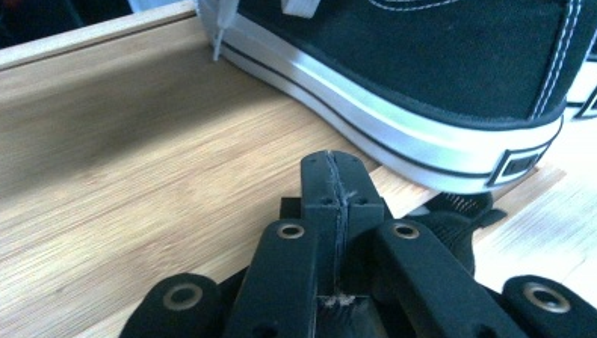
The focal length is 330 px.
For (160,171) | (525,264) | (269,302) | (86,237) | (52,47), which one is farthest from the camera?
(525,264)

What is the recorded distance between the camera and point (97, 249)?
0.121m

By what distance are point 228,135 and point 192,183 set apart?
1.24 inches

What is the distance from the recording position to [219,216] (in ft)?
0.419

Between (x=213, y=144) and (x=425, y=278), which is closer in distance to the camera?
(x=425, y=278)

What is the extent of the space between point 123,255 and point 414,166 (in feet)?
0.384

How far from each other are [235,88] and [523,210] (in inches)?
12.65

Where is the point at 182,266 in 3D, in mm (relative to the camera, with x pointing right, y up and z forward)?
(-41, -34, 114)

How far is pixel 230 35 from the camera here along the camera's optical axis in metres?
0.178

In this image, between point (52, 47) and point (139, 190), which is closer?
point (139, 190)

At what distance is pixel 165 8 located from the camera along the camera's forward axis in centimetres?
24.3

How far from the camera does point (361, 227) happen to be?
0.078 meters

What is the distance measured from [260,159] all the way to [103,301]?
78 mm

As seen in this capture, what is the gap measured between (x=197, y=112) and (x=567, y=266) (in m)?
0.345

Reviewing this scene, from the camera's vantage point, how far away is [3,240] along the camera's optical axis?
125 mm

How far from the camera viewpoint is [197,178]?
0.141 meters

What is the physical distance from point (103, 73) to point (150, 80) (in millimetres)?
33

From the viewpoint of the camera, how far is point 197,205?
13.2 cm

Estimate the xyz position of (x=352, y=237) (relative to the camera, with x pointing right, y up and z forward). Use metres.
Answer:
(0.013, -0.016, 0.079)

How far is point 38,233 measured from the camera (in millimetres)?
126

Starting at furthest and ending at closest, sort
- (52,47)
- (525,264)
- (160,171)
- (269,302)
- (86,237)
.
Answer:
1. (525,264)
2. (52,47)
3. (160,171)
4. (86,237)
5. (269,302)

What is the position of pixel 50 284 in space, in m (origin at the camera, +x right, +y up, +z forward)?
(-0.086, -0.040, 0.113)

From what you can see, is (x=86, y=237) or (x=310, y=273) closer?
(x=310, y=273)
